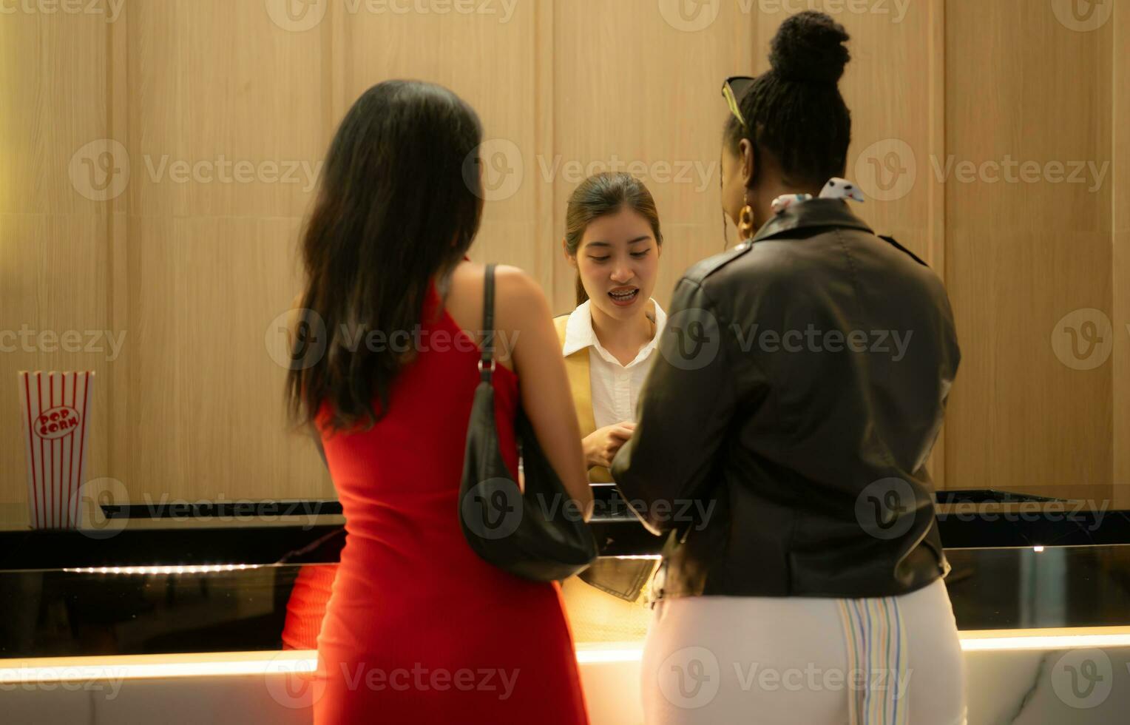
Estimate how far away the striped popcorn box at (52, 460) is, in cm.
167.9
